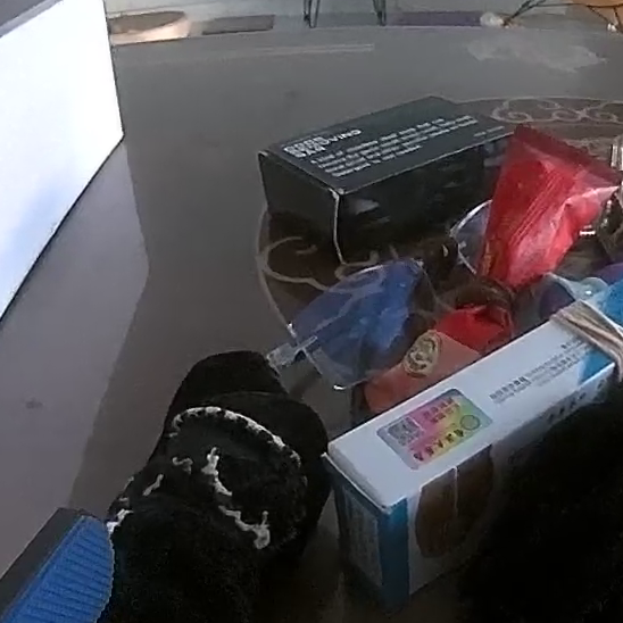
Question: What does the red packet at pixel (554, 190) measure across in millimeters? Reply in plain English.
Answer: In reality, the red packet at pixel (554, 190) is 28 millimetres wide.

Question: How far off is the red packet at pixel (554, 190) from whoever took this picture in millimeters? Reply in plain English.
Answer: The camera's distance to the red packet at pixel (554, 190) comes out to 201 millimetres.

Question: Tell me the distance from the viewpoint to the black box. I need it in millimeters. Reply in plain English.
Answer: The black box is at a depth of 248 millimetres.

